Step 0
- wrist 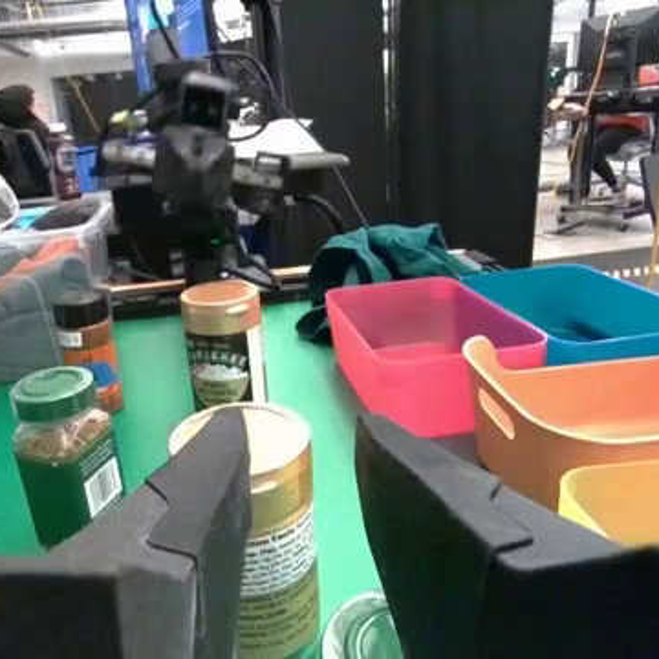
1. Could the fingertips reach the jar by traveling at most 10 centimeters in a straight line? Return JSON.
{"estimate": false}
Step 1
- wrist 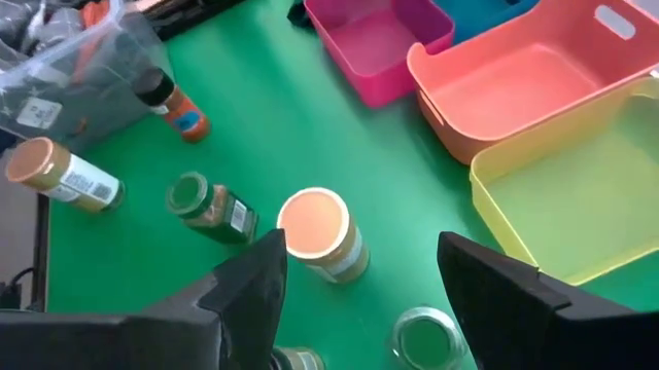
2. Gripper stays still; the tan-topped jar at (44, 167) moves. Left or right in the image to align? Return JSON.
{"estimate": "right"}
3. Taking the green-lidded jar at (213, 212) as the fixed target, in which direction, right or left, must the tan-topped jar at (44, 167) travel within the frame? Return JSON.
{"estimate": "right"}
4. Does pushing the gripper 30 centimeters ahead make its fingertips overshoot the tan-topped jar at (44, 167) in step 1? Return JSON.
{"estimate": true}
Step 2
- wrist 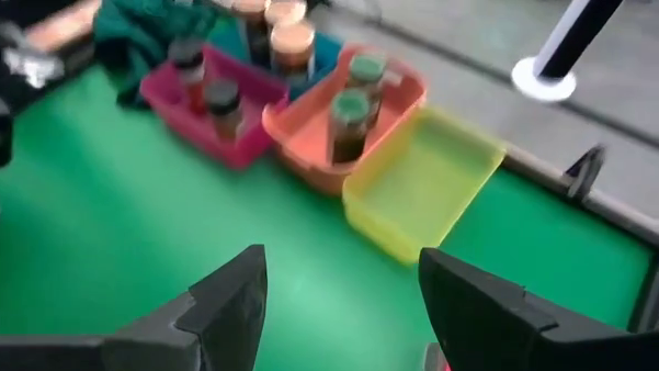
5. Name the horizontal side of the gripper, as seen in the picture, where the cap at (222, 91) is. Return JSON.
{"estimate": "left"}
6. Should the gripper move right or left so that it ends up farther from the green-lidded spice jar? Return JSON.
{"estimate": "left"}
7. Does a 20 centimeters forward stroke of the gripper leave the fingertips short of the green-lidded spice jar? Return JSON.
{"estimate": true}
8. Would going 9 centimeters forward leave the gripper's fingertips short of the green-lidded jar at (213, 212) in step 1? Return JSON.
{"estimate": true}
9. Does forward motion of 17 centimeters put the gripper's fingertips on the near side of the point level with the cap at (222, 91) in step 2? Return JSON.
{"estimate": true}
